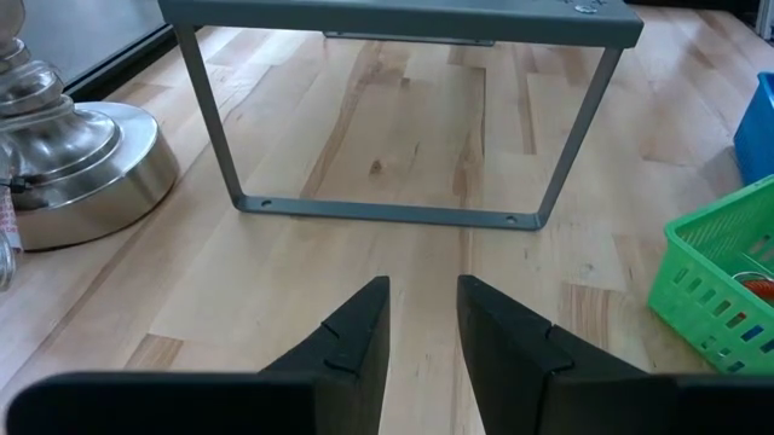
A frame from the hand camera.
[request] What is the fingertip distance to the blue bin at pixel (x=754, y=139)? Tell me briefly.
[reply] 344 millimetres, roughly.
